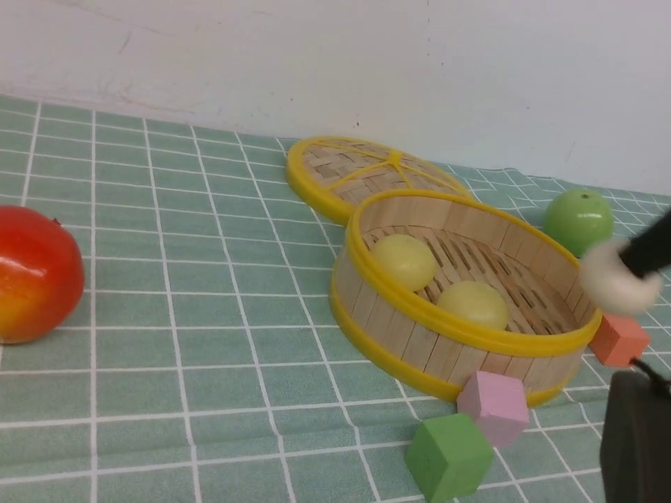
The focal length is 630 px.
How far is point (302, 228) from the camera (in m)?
0.594
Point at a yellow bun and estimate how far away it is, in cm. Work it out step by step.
Location: (401, 253)
Opposite edges: (384, 237), (429, 282)
Size in pixels = sqrt((429 - 384)^2 + (282 - 237)^2) = 64 px
Physical size ≈ 5.1 cm
Depth = focal length * physical size / size in pixels = 630 * 5.1 / 64 = 50.2 cm
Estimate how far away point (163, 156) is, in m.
0.625
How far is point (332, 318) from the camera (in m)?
0.490
